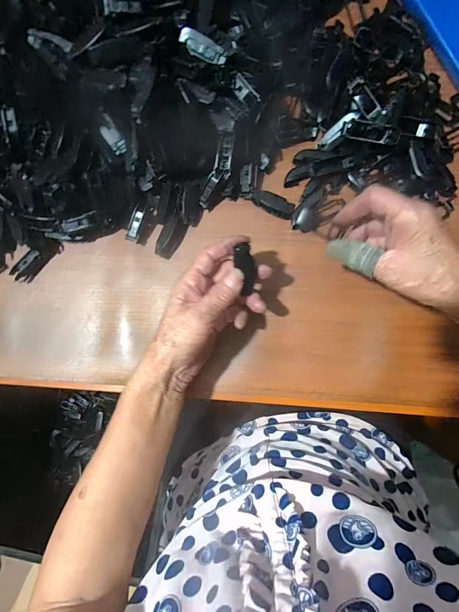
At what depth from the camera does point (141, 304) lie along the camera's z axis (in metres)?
0.377

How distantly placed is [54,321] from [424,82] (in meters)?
0.511

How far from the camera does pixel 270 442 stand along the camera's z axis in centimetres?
39.5

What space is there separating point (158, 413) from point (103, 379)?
115 mm

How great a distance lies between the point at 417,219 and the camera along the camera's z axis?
239 mm

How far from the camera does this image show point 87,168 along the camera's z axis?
0.328 metres

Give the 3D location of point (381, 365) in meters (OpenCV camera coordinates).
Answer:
(0.174, 0.068, 0.363)

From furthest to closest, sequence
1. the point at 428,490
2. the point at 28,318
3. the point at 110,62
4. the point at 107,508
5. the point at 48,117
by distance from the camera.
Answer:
1. the point at 428,490
2. the point at 28,318
3. the point at 48,117
4. the point at 110,62
5. the point at 107,508

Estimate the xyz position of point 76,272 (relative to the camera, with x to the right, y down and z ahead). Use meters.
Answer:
(-0.185, -0.040, 0.383)

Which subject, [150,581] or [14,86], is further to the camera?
[14,86]

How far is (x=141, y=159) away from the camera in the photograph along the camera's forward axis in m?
0.334

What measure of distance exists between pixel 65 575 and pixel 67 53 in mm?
466

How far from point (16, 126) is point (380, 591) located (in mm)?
528

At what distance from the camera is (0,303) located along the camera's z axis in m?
0.385

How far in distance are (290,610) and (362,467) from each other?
19.9cm

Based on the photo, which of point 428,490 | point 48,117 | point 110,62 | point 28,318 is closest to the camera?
point 110,62

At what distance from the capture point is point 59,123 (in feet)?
1.090

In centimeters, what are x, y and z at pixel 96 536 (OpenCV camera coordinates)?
(-11.2, 19.4, 26.7)

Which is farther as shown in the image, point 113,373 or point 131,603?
point 113,373

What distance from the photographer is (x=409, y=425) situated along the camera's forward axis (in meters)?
0.755

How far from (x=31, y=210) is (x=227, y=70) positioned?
261 millimetres

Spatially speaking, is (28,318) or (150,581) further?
(28,318)

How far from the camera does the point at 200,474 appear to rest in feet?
1.376
